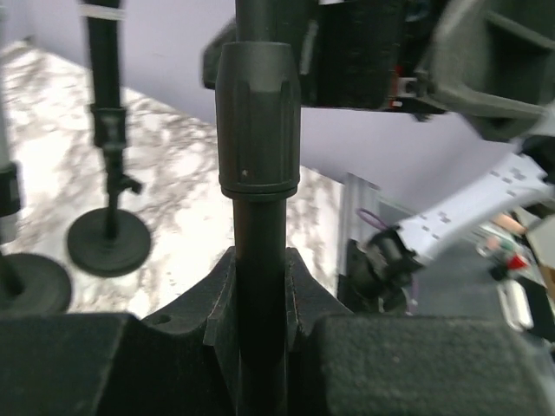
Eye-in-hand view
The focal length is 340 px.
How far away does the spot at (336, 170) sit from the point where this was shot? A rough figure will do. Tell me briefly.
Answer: 32 inches, roughly.
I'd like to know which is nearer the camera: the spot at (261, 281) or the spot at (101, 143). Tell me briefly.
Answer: The spot at (261, 281) is in front.
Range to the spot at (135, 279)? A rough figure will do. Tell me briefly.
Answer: It's 19 inches away.
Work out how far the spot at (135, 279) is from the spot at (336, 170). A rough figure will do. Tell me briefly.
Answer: ~21 inches
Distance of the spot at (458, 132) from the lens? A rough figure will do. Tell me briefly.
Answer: It's about 28 inches away.
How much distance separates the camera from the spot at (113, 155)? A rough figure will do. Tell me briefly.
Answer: 14 inches, roughly.
